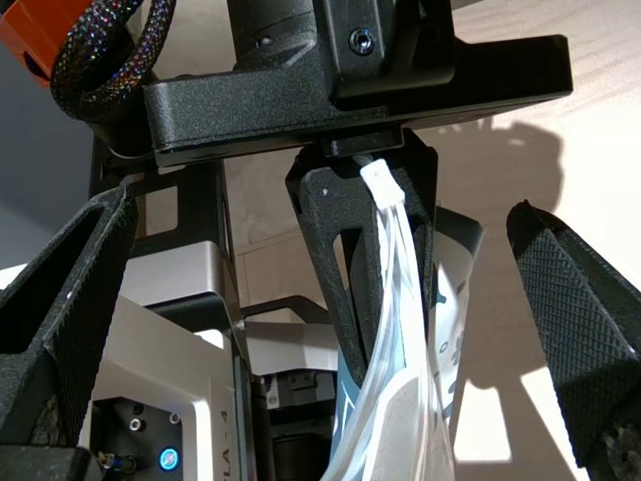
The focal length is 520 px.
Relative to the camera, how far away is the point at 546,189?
315mm

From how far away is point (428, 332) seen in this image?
5.77 inches

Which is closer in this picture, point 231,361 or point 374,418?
point 374,418

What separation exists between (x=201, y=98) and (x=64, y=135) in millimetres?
1033

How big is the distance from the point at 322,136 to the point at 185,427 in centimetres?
33.6

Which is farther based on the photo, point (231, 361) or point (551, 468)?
point (231, 361)

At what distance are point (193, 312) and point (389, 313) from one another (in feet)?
1.180

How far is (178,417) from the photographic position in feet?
1.440

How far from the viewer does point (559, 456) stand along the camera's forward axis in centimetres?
25.9

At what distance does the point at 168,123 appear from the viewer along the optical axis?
0.359 feet

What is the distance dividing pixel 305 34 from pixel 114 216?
0.198 ft

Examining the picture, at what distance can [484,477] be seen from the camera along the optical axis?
10.41 inches

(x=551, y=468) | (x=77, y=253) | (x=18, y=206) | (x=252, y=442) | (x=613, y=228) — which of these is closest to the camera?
(x=77, y=253)

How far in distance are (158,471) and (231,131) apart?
1.292 feet

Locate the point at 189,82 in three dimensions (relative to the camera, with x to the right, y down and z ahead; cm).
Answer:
(-2.9, -3.4, 11.0)

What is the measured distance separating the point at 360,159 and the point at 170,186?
1.430ft

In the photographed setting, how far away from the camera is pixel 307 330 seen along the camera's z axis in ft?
2.862

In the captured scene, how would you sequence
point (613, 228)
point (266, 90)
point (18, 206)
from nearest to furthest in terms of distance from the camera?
point (266, 90) → point (613, 228) → point (18, 206)

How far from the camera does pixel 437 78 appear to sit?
123 millimetres

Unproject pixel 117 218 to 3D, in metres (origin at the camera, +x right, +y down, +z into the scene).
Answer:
(-0.041, -0.005, 0.103)

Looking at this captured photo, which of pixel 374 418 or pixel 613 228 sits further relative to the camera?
pixel 613 228

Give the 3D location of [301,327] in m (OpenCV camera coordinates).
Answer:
(-0.034, 0.144, 0.879)

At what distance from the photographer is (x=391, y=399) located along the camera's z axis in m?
0.124
